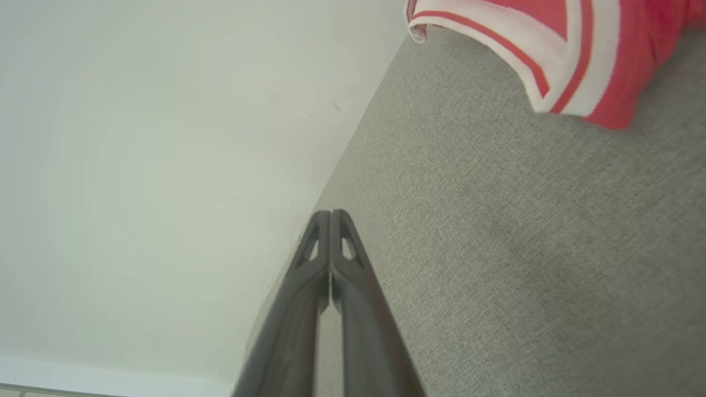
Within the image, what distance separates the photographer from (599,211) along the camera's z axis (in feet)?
0.46

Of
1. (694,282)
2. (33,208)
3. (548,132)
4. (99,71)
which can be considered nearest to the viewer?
(694,282)

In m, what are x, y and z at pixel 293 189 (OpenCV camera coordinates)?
(-0.117, -0.019, 0.618)

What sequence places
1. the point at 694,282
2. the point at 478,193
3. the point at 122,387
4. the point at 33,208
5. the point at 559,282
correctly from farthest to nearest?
the point at 122,387, the point at 33,208, the point at 478,193, the point at 559,282, the point at 694,282

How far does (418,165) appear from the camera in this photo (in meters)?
0.28

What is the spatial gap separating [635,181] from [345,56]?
0.45 metres

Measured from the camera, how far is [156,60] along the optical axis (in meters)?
0.48

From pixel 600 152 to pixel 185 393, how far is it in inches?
46.50

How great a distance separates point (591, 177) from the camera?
5.76 inches

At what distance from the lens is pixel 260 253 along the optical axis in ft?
2.27

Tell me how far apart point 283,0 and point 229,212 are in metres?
0.39

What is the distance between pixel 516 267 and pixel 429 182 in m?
0.11

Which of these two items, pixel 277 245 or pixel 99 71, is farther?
pixel 277 245

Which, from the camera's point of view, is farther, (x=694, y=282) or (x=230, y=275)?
(x=230, y=275)

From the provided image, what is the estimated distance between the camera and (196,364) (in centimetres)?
86.4

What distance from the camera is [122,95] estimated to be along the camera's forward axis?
1.630 feet

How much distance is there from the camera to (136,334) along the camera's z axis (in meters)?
0.77

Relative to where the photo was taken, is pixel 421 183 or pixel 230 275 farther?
pixel 230 275

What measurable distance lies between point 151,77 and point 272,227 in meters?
0.34

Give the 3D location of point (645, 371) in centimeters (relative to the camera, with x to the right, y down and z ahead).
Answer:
(10.6, 6.3, 11.0)

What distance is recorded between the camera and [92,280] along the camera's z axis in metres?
0.67

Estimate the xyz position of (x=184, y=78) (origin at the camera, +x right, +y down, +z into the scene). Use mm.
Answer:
(-268, -192, 496)

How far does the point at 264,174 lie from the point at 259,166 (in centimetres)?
1.7
